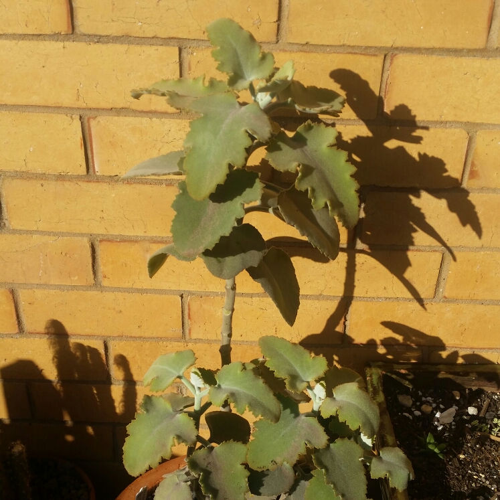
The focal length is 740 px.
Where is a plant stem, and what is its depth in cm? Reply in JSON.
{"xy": [227, 322], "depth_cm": 85.7}
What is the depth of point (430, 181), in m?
0.946
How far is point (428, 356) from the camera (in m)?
1.059
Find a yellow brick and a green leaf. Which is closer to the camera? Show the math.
Yellow brick: at (318, 75), depth ≈ 89.6 cm
Green leaf: at (318, 169), depth ≈ 72.0 cm
Depths: 72.0 < 89.6
Closer: green leaf
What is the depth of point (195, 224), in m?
0.736
